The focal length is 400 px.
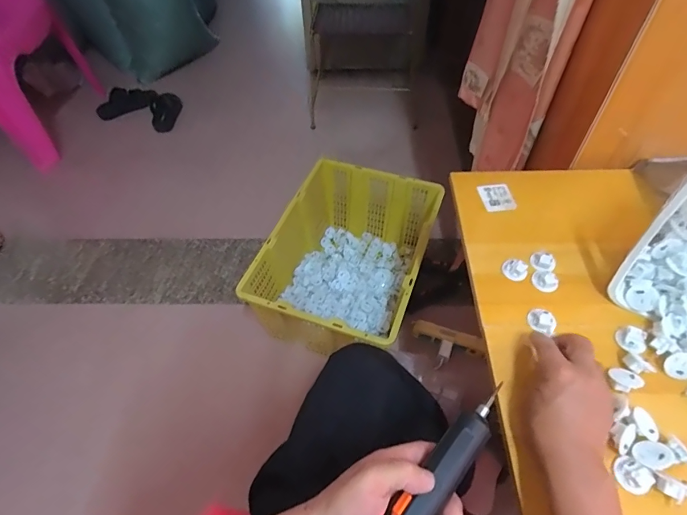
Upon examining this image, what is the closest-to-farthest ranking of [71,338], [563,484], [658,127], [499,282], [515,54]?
[563,484] → [499,282] → [658,127] → [515,54] → [71,338]

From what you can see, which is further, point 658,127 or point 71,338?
point 71,338

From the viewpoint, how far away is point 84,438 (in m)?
1.00

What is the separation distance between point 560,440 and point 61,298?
4.056 feet

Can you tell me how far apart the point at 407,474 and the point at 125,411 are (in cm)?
95.8

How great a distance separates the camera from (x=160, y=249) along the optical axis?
128.8 cm

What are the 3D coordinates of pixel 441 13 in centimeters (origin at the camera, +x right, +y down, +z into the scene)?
(40.4, -100.9, 165.8)

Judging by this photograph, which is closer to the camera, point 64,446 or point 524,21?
point 524,21

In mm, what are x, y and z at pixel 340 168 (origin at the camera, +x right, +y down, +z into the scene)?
(-7, -245, 1109)

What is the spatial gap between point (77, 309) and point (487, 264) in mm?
1106

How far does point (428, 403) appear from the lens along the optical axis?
0.55 metres

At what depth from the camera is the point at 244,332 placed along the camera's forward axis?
1.08 metres

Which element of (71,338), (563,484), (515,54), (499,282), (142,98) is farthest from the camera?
(142,98)

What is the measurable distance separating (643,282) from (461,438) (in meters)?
0.33

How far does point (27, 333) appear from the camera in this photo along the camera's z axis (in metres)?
1.09

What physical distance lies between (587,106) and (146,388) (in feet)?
3.85

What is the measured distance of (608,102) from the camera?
600 mm

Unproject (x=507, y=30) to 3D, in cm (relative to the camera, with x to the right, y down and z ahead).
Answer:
(29.9, -41.4, 73.2)

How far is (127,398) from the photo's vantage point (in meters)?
1.05

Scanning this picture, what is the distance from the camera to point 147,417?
3.424 ft

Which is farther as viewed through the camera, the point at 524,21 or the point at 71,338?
the point at 71,338

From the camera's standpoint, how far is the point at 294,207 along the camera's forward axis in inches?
39.52

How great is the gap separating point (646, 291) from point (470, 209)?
0.25 m
